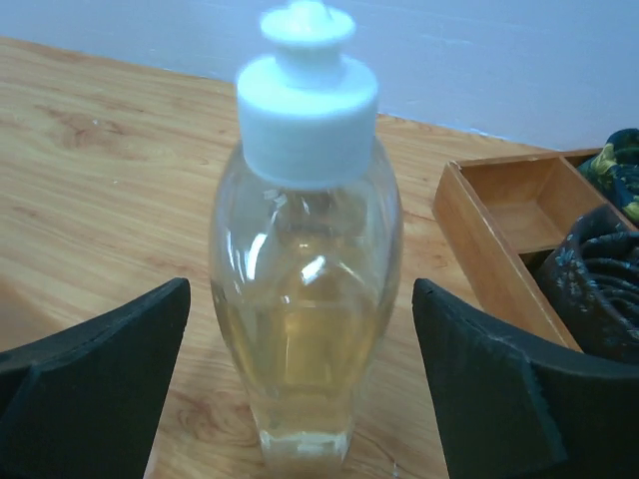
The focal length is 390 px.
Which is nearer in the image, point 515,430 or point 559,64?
point 515,430

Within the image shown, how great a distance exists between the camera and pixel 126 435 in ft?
0.332

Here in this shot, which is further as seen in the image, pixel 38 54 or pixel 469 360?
pixel 38 54

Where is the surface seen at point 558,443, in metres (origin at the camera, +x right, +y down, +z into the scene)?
(0.040, 0.034, 0.063)

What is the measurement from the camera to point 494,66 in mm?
349

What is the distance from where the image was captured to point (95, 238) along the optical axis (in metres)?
0.293

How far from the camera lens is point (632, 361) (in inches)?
6.51

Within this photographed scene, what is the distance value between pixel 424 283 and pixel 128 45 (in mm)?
518

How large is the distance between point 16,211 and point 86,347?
302 millimetres

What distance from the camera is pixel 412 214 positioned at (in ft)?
1.031

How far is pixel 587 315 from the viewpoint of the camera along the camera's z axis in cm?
17.7

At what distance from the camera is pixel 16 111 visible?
41.8 centimetres

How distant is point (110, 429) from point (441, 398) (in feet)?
0.297

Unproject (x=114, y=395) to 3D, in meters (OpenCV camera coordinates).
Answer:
(-0.050, 0.039, 0.096)

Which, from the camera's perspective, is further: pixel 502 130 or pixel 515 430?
pixel 502 130

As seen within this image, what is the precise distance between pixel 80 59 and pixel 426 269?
1.721 ft

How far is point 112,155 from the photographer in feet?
1.196
